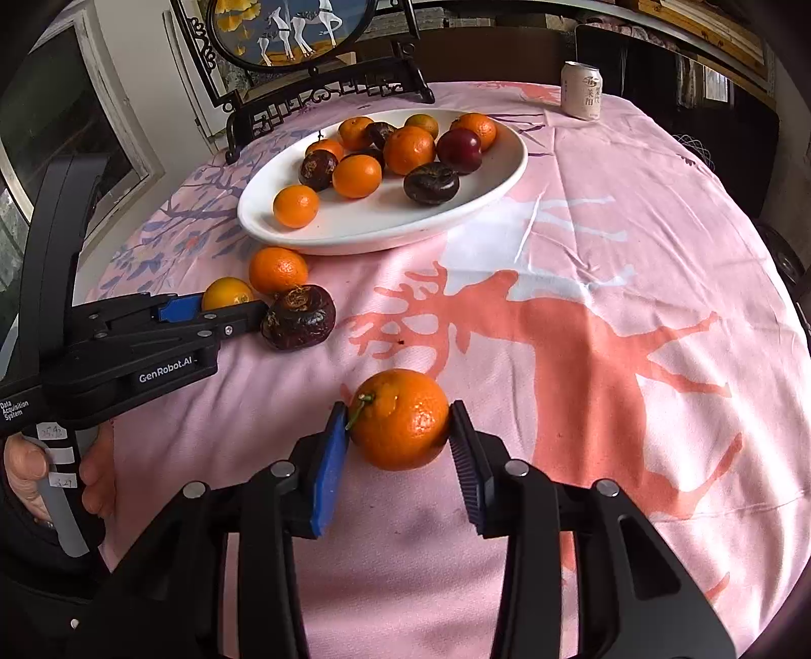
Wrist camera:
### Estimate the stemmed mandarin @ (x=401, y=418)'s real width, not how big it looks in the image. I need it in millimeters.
36 mm

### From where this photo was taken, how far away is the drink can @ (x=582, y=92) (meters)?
0.285 m

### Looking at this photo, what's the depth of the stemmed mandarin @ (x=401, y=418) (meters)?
0.104 m

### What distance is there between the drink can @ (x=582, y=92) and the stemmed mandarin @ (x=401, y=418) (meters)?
0.482 m

